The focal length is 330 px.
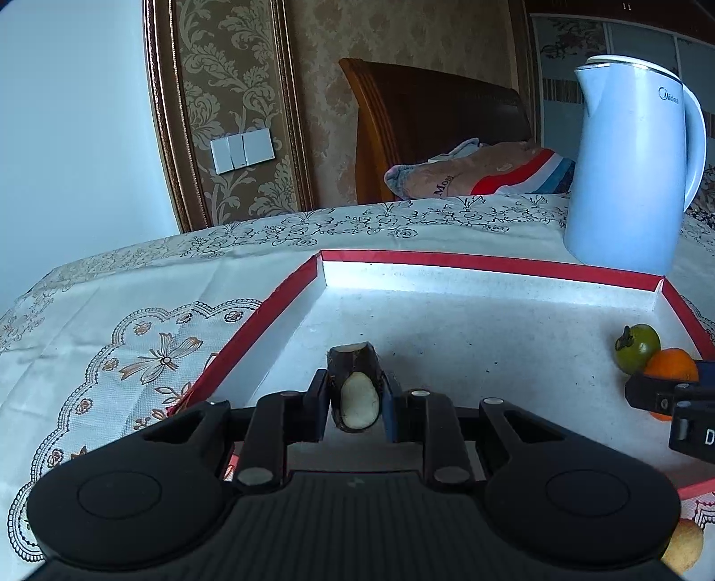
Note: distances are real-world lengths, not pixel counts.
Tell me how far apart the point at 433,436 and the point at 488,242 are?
325 millimetres

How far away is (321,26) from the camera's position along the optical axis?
833 millimetres

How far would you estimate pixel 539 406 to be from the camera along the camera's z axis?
164mm

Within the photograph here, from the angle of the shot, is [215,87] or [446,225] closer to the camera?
[446,225]

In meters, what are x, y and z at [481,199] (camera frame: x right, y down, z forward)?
(0.205, -0.158, 0.500)

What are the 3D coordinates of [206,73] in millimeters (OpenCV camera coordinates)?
(-363, -548, 629)

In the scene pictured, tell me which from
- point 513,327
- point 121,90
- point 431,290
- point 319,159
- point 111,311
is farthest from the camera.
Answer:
point 319,159

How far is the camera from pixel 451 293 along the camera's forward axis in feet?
0.876

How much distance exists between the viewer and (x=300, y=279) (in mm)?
264

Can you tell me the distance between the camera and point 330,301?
277 millimetres

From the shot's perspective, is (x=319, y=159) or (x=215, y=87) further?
(x=319, y=159)

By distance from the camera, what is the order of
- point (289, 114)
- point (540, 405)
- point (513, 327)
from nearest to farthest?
point (540, 405) < point (513, 327) < point (289, 114)

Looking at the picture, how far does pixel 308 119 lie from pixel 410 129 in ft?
1.275

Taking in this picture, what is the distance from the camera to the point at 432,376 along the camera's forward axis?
198 mm

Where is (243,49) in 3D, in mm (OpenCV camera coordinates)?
(-292, -649, 666)

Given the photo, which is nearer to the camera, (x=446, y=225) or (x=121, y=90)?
(x=446, y=225)

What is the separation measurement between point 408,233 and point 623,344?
10.96 inches

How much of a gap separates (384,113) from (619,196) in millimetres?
936

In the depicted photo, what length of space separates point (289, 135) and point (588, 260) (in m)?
0.831

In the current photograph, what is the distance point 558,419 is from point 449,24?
1.921 meters

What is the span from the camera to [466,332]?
228mm

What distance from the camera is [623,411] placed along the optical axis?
0.143 metres

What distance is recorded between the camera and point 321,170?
103.8cm
